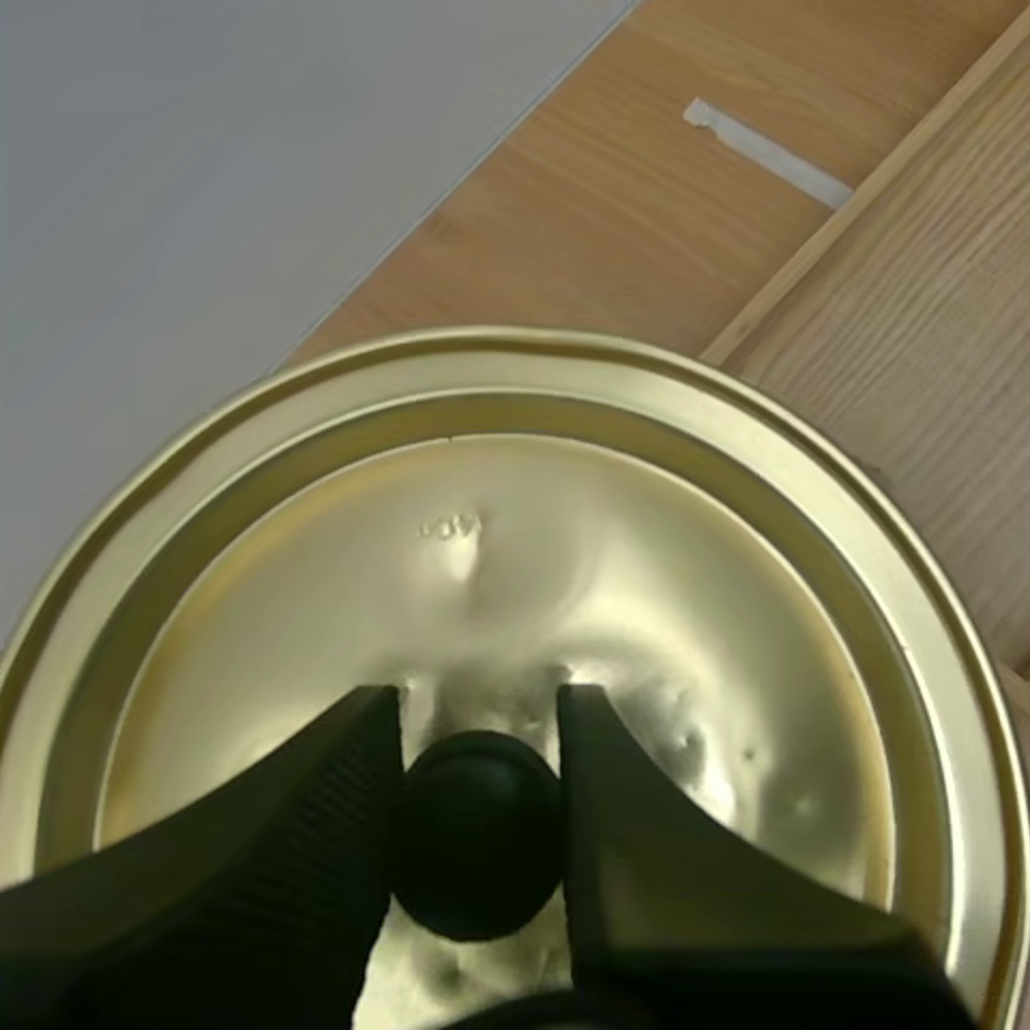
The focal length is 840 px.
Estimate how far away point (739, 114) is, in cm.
36.1
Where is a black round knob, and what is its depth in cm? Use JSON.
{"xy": [479, 814], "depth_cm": 11.2}
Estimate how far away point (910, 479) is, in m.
0.297
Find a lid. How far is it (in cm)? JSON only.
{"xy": [475, 520], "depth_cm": 14.4}
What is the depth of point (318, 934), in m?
0.088
